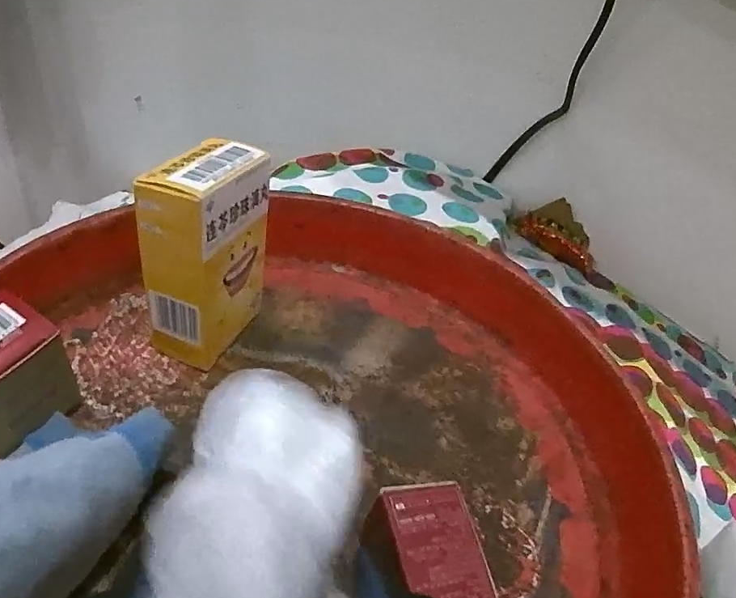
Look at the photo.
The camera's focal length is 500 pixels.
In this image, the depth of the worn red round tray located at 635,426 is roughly 0.190 m.
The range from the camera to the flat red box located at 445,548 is 0.133 m.
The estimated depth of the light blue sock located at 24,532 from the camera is 0.096 m.
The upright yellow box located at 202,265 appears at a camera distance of 0.173 m.
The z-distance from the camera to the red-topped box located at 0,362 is 0.135 m.
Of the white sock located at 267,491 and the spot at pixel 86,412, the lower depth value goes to the white sock located at 267,491.
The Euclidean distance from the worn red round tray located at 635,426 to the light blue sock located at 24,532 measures 0.229 m.
